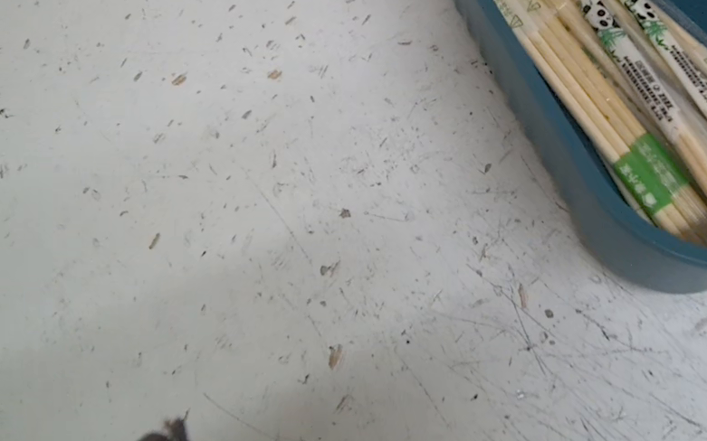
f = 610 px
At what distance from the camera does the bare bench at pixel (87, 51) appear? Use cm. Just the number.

32.8

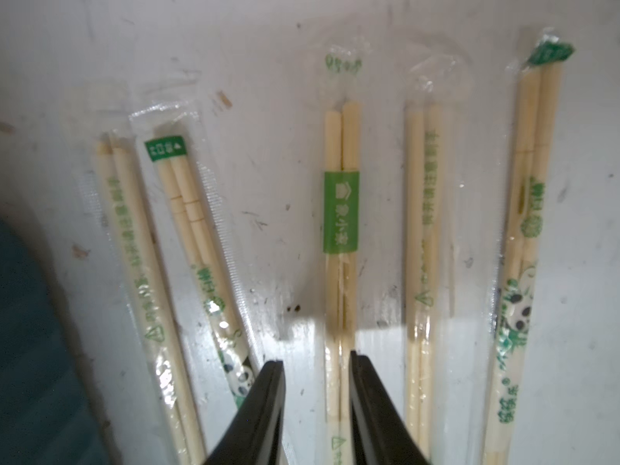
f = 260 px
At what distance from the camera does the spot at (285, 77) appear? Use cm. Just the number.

8.4

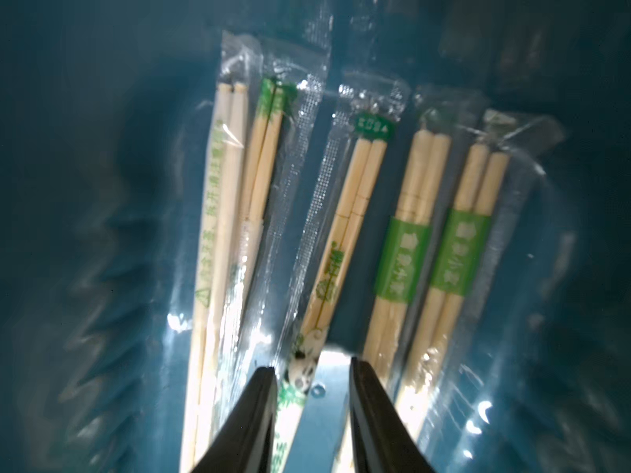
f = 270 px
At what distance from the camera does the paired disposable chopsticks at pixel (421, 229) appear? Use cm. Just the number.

9.3

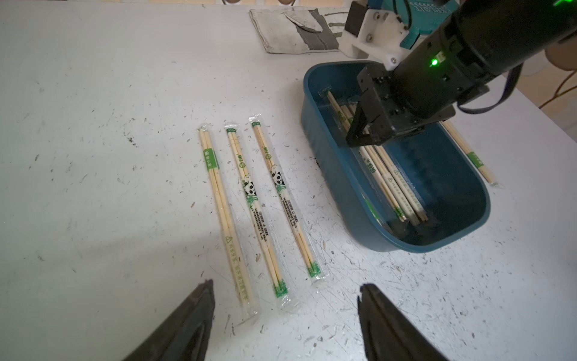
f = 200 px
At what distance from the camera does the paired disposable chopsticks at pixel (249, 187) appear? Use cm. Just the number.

24.2

